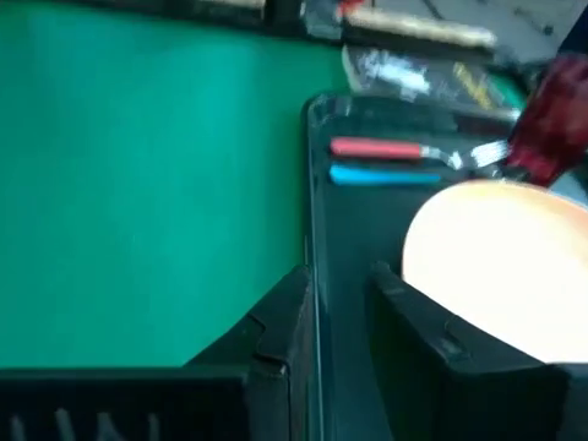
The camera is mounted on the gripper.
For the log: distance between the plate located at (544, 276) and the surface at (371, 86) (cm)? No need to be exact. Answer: Roughly 28 cm.
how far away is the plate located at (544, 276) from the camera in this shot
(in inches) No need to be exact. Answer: Around 13 in.
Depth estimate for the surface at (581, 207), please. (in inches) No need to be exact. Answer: The depth is 13 in.
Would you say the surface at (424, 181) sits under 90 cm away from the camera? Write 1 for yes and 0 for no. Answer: 1
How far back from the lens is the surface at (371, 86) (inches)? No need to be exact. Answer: 19 in.
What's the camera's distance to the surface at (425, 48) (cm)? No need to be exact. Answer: Estimated at 60 cm.
